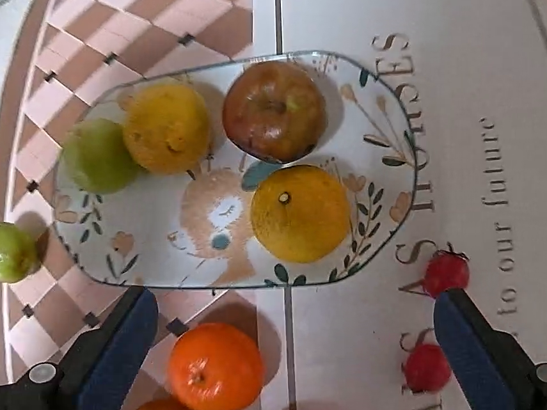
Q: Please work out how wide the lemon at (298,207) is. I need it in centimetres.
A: roughly 5.5 cm
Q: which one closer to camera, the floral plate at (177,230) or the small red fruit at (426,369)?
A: the small red fruit
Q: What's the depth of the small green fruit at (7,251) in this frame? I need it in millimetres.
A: roughly 266 mm
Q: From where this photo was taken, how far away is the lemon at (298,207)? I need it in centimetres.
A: roughly 20.7 cm
